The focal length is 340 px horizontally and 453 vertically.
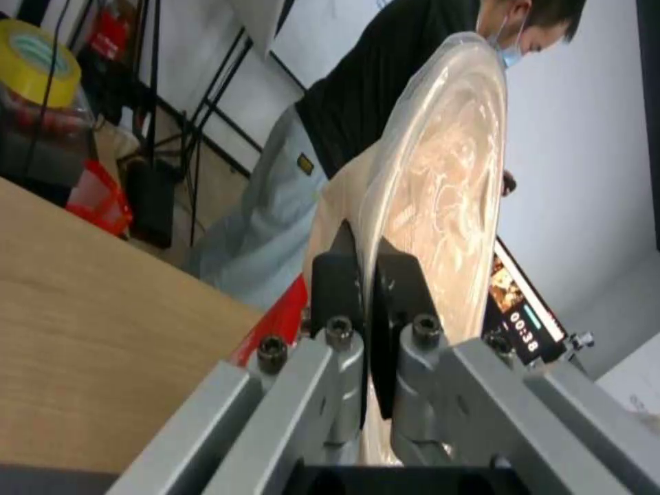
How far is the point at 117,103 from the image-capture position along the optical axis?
176.6 centimetres

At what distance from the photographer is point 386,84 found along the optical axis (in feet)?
3.011

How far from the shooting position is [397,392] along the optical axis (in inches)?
3.87

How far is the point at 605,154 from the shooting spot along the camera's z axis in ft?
10.403

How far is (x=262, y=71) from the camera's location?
2465 millimetres

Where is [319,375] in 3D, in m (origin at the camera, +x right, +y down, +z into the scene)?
(-0.002, 0.023, 0.079)

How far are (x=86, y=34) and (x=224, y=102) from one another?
0.896m

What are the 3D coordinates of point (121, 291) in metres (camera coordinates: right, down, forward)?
(-0.286, 0.044, 0.456)

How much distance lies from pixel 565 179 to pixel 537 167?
0.369 metres

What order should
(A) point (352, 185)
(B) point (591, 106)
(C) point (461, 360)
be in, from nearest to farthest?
1. (C) point (461, 360)
2. (A) point (352, 185)
3. (B) point (591, 106)

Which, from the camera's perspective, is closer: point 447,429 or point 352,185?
point 447,429

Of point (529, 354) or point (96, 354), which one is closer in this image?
point (96, 354)

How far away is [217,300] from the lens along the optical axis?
2.007ft

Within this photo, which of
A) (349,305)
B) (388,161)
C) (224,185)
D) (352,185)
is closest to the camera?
(349,305)

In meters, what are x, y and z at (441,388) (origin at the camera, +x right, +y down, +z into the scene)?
(0.030, 0.028, 0.088)

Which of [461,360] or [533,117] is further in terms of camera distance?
[533,117]

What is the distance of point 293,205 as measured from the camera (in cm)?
105.4

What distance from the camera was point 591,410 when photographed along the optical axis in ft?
0.233

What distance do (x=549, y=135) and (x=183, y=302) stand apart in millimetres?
3421

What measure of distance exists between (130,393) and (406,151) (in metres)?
0.403

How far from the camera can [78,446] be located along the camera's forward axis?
12.76 inches

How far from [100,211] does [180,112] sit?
5.636 feet

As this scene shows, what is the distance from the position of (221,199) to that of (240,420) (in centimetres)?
242.1
